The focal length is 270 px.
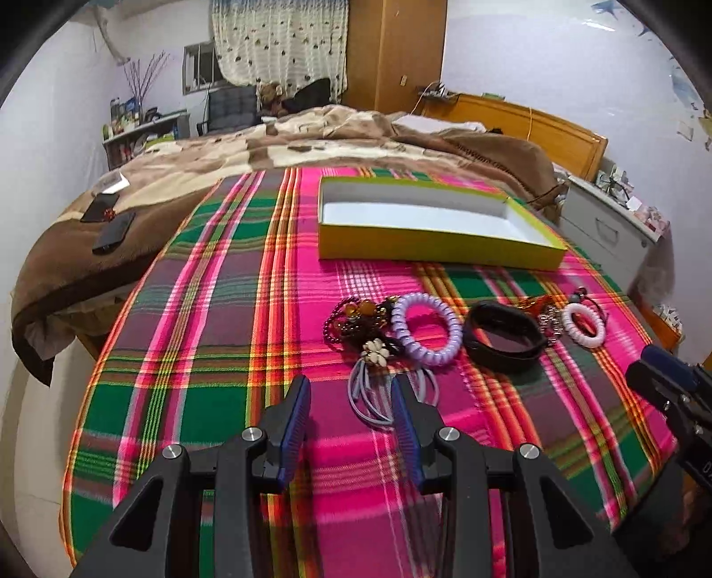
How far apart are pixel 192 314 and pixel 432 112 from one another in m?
2.260

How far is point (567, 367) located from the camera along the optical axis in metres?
0.160

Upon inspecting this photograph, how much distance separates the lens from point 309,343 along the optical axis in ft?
0.544

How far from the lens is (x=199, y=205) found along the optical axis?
12.48 inches

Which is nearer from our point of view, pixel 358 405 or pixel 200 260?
pixel 358 405

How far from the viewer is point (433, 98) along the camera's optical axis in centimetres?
152.5

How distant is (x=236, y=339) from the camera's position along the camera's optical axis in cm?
16.2

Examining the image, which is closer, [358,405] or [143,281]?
[358,405]

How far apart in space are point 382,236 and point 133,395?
220 mm

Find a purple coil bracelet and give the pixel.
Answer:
(426, 329)

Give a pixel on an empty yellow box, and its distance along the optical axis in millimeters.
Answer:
(426, 248), 234 millimeters

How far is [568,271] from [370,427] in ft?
1.058

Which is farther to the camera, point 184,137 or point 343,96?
point 343,96

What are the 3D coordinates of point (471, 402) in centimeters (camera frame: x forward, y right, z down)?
(14.1, 6.8, 5.3)

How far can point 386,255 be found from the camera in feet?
0.773

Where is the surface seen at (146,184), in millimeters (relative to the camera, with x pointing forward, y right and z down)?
(530, -566, -347)

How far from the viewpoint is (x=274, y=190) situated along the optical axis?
1.180 ft

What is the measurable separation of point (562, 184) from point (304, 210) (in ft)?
3.299

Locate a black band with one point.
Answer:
(505, 335)

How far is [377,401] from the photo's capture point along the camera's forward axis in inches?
5.53
